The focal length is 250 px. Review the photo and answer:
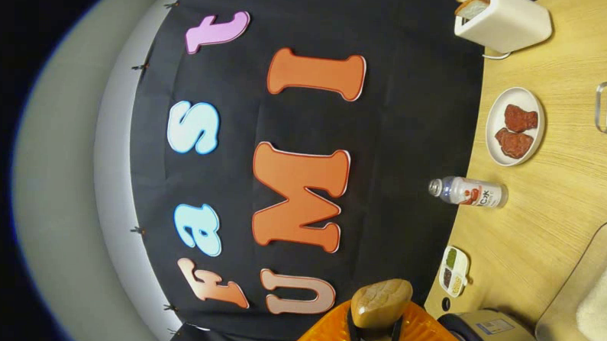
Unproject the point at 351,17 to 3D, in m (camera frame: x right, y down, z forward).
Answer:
(0.106, -0.553, 0.618)

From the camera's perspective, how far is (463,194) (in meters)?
0.426

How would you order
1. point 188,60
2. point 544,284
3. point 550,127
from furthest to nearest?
1. point 188,60
2. point 550,127
3. point 544,284

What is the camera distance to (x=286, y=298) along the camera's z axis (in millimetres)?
886

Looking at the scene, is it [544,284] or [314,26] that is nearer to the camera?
[544,284]

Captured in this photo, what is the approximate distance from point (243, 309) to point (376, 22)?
1.385 meters

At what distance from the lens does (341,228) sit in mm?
760

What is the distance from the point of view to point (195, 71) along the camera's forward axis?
0.750m

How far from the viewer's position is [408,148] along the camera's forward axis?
669 millimetres

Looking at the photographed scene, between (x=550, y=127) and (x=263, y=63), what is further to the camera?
(x=263, y=63)

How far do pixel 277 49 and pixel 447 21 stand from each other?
0.561 metres

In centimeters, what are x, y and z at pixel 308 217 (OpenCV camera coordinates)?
(1.4, 16.8, 76.7)

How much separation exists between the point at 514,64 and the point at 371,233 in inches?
28.88

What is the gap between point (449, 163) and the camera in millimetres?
651

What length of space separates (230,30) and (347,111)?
21.88 inches

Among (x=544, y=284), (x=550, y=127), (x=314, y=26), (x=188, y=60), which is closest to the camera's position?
(x=544, y=284)

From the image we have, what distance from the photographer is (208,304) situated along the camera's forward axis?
38.02 inches

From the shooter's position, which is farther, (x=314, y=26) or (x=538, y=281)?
(x=314, y=26)

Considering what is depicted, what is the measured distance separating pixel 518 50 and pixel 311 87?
59.6 centimetres

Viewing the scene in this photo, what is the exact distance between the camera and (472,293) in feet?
1.571

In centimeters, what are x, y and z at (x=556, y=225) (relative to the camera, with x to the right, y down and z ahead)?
(44.0, 10.4, 24.1)

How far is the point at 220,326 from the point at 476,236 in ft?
4.209

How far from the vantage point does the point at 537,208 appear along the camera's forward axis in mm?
307
